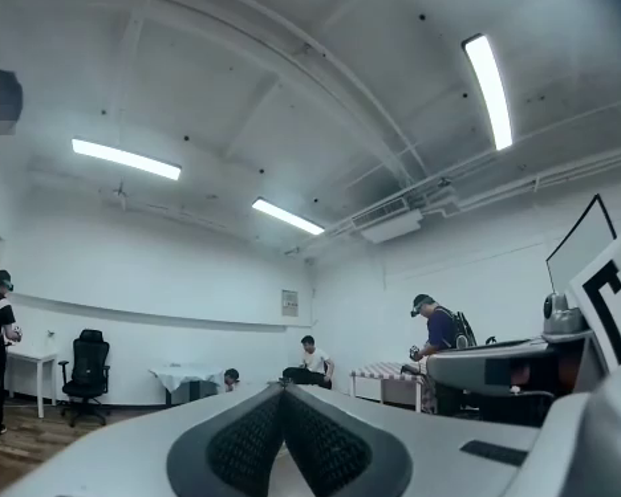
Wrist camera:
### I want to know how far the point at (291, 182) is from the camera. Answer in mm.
3205

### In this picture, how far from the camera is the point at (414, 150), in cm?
258.6

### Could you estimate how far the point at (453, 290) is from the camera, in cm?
289.7

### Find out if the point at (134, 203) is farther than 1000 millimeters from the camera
Yep

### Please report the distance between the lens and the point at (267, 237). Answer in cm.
408.8

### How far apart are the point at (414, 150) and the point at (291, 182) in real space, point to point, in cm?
184.8

